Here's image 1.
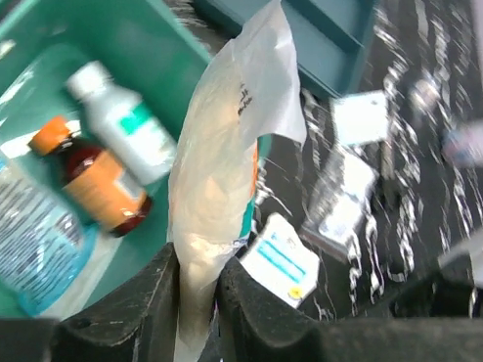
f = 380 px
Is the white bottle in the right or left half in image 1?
left
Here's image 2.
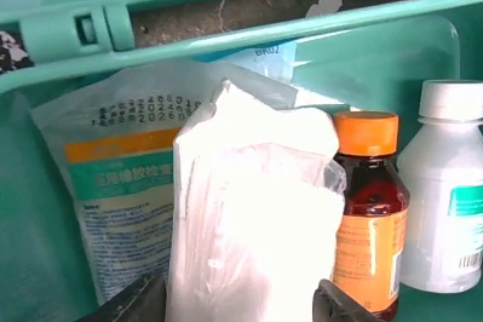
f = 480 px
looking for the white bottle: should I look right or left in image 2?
right
